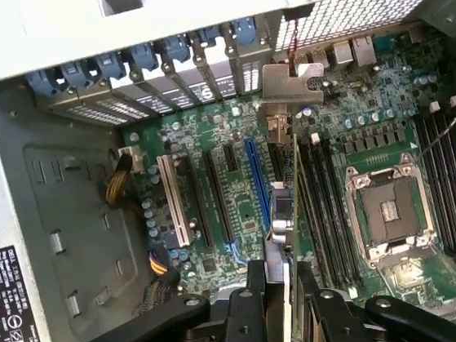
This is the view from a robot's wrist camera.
Prompt: Is it the processor socket or the gpu that's closer to the camera?
A: the gpu
B: the processor socket
Response: A: the gpu

Prompt: Quick check: width of the processor socket?
A: 7.6 centimetres
B: 12.6 centimetres
Response: A: 7.6 centimetres

